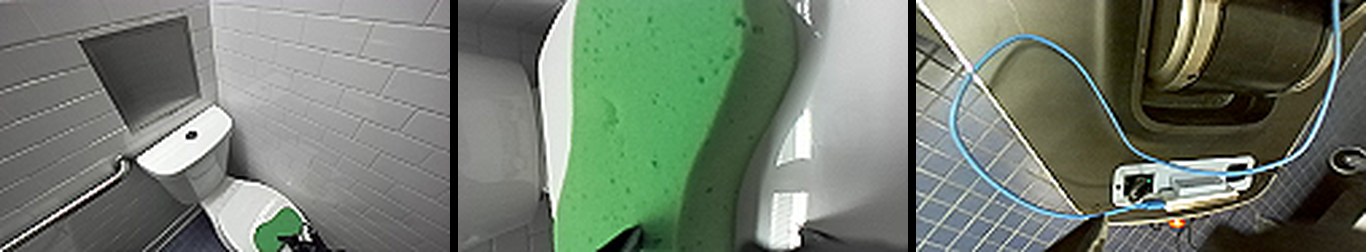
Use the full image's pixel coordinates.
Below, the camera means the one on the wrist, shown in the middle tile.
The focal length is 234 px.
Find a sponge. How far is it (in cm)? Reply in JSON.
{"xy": [655, 122], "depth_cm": 10.6}
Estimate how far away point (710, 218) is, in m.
0.121
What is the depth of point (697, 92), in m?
0.090
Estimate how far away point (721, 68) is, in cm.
8.3
